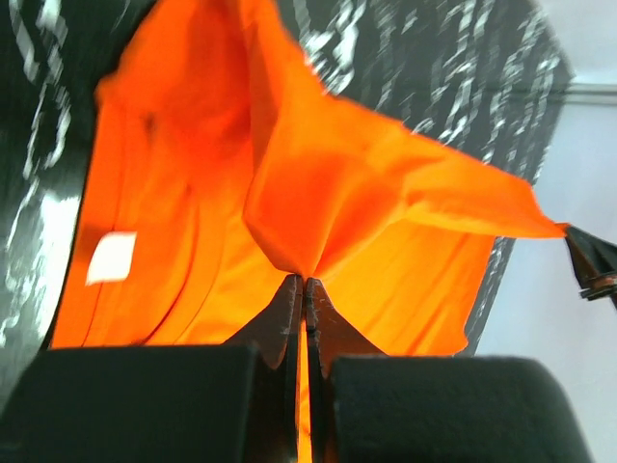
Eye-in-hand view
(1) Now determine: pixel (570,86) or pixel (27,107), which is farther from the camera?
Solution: pixel (570,86)
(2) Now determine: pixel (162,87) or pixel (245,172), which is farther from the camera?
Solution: pixel (245,172)
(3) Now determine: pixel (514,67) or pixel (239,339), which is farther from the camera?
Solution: pixel (514,67)
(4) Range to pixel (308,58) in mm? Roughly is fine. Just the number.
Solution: 273
